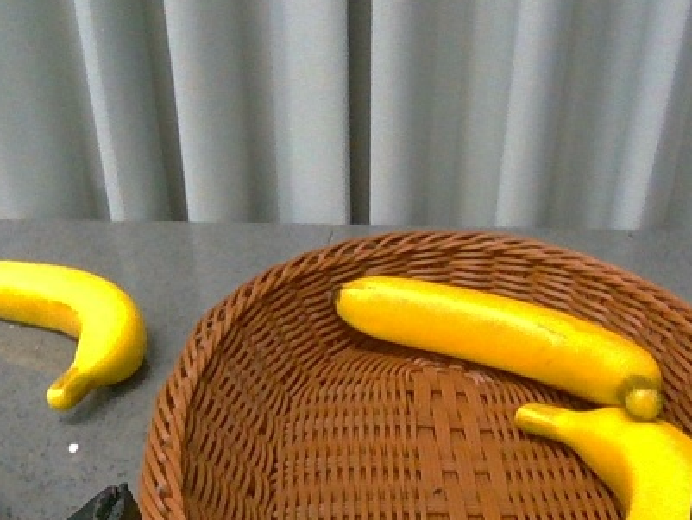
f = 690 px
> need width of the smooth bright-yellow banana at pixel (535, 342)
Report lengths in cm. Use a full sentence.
A gripper closing on the smooth bright-yellow banana at pixel (535, 342) needs an opening of about 3.9 centimeters.
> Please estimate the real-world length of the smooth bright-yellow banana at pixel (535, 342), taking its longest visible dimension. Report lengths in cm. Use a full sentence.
Tip to tip, the smooth bright-yellow banana at pixel (535, 342) measures about 18.2 centimeters.
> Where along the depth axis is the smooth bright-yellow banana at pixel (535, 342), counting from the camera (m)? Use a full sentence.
Looking through the camera, the smooth bright-yellow banana at pixel (535, 342) is about 0.365 meters away.
